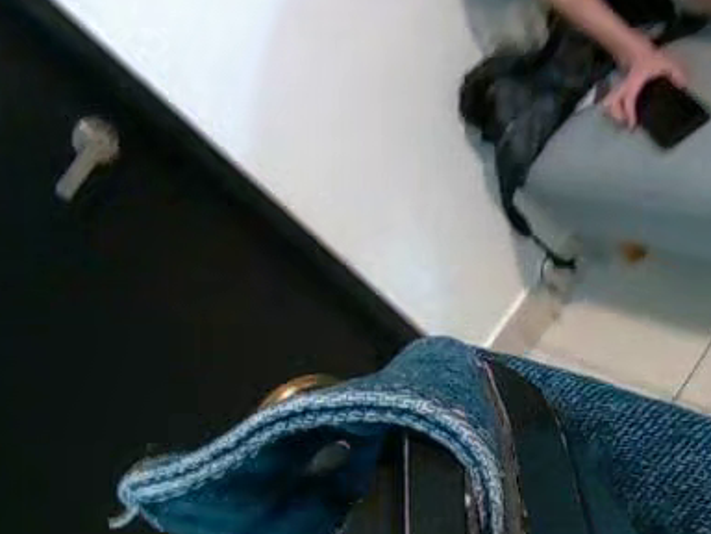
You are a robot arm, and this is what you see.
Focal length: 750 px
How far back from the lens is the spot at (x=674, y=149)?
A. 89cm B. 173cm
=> A
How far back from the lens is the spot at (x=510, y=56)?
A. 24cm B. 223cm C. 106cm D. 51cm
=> C
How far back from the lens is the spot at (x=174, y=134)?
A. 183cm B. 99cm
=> B
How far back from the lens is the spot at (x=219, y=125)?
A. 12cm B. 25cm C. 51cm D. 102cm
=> D
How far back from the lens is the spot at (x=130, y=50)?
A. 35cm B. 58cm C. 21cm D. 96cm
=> D
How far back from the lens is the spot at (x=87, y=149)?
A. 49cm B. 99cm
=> B
